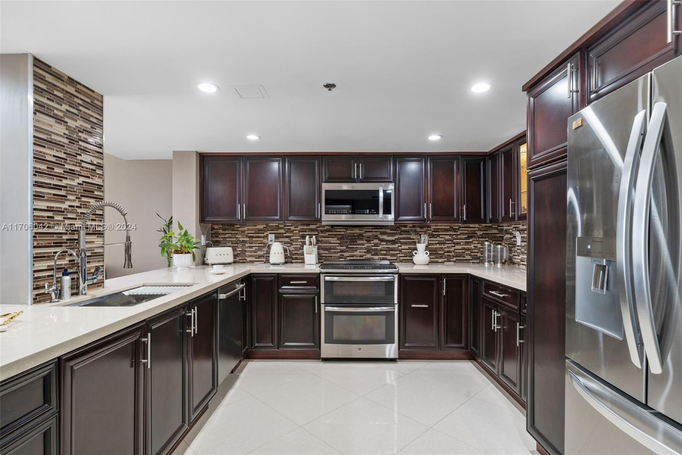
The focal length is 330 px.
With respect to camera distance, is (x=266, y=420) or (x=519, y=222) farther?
(x=519, y=222)

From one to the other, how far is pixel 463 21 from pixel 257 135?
2169 millimetres

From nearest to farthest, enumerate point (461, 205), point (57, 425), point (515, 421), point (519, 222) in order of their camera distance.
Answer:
point (57, 425), point (515, 421), point (519, 222), point (461, 205)

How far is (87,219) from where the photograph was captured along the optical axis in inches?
78.9

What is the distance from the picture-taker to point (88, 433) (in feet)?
4.03

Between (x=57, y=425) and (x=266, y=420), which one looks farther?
(x=266, y=420)

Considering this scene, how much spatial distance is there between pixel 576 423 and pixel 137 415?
1.98 m

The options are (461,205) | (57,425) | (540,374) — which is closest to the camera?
(57,425)

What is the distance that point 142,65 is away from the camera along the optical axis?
1.85m

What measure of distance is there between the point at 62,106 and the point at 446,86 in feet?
7.69

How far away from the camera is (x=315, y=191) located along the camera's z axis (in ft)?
12.5

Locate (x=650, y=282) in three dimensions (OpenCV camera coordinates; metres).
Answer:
(0.99, 0.18, 1.05)

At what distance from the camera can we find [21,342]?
112 centimetres

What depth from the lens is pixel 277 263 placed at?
3783 mm

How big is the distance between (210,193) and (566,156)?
138 inches

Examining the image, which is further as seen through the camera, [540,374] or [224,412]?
[224,412]

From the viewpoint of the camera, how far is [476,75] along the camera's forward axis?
1.95m

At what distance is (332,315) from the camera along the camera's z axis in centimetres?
336

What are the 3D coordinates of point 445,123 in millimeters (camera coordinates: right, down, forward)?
(904, -893, 2816)

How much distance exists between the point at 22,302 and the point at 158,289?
2.27ft

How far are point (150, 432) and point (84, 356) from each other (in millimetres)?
650

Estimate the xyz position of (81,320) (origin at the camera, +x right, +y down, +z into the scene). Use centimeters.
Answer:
(-111, 40, 139)

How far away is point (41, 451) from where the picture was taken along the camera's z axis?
106 cm
